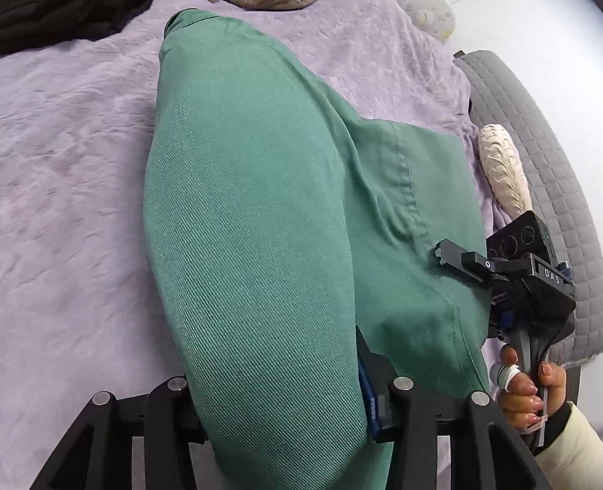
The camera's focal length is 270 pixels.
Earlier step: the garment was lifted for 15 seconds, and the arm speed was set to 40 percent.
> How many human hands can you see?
One human hand is visible.
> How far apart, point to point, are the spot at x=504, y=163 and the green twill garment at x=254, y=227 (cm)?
84.4cm
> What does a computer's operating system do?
It manages the computer's hardware and lets other programs run.
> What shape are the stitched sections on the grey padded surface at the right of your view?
They are diamond-shaped.
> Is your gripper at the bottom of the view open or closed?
It looks open.
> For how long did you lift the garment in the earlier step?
I lifted it for 15 seconds.
